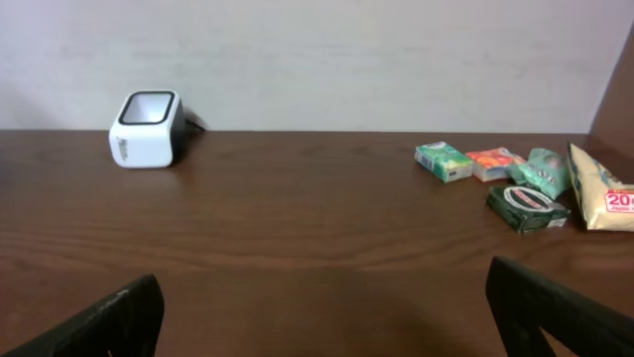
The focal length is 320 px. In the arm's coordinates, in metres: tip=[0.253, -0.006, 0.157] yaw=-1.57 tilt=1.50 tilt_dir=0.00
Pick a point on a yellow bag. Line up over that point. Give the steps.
Yellow bag: at (604, 188)
Going straight down, the gripper lands: below the picture
Gap right in the picture ~ 0.340 m
Gap up in the picture ~ 0.255 m
Picture right, in the arm's axes = (cos(yaw), sin(yaw)) = (cos(-1.57), sin(-1.57)) = (0.001, -1.000)
Picture up, in the arm's axes = (-sin(yaw), cos(yaw)) = (1.000, 0.001)
Move = gap right * picture right + gap up * picture up = 0.340 * (0.001, -1.000) + 0.255 * (1.000, 0.001) = (0.255, -0.340) m
New position = tip + move = (0.253, -0.006) + (0.255, -0.340) = (0.508, -0.346) m
Distance to move = sqrt(0.255**2 + (-0.340)**2) = 0.425 m
Lined up before moving (within 0.02 m)? 0.425 >= 0.02, so no
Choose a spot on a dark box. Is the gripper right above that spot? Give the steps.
Dark box: at (526, 207)
Going straight down, the gripper lands: below the picture
Gap right in the picture ~ 0.255 m
Gap up in the picture ~ 0.251 m
Picture right, in the arm's axes = (cos(yaw), sin(yaw)) = (cos(-1.57), sin(-1.57)) = (0.001, -1.000)
Picture up, in the arm's axes = (-sin(yaw), cos(yaw)) = (1.000, 0.001)
Move = gap right * picture right + gap up * picture up = 0.255 * (0.001, -1.000) + 0.251 * (1.000, 0.001) = (0.251, -0.255) m
New position = tip + move = (0.253, -0.006) + (0.251, -0.255) = (0.504, -0.261) m
Distance to move = sqrt(0.251**2 + (-0.255)**2) = 0.358 m
Lined up (within 0.02 m)? 0.358 >= 0.02, so no
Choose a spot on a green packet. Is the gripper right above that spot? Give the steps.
Green packet: at (443, 162)
Going straight down, the gripper lands: below the picture
Gap right in the picture ~ 0.187 m
Gap up in the picture ~ 0.352 m
Picture right, in the arm's axes = (cos(yaw), sin(yaw)) = (cos(-1.57), sin(-1.57)) = (0.001, -1.000)
Picture up, in the arm's axes = (-sin(yaw), cos(yaw)) = (1.000, 0.001)
Move = gap right * picture right + gap up * picture up = 0.187 * (0.001, -1.000) + 0.352 * (1.000, 0.001) = (0.352, -0.187) m
New position = tip + move = (0.253, -0.006) + (0.352, -0.187) = (0.605, -0.193) m
Distance to move = sqrt(0.352**2 + (-0.187)**2) = 0.399 m
Lined up (within 0.02 m)? 0.399 >= 0.02, so no
